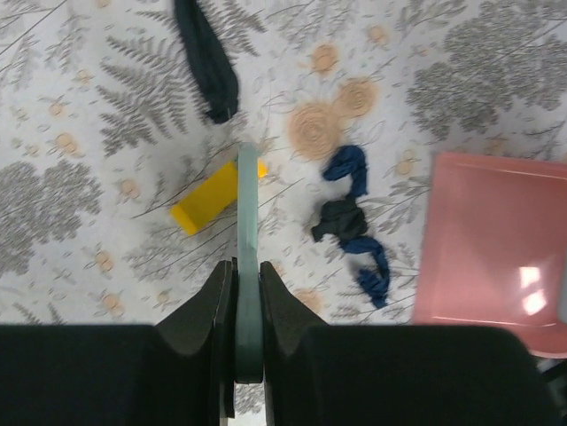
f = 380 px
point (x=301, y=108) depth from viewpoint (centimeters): 30
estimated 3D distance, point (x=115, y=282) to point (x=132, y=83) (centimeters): 16
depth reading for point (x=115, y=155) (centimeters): 29
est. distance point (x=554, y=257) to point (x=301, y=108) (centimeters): 23
